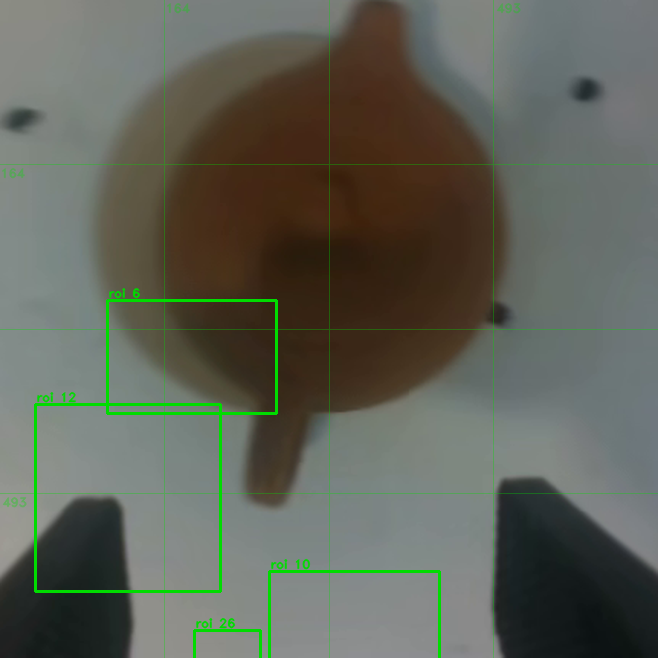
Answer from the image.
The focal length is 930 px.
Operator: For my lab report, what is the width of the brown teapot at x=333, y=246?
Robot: Somewhere near 8.2 cm.
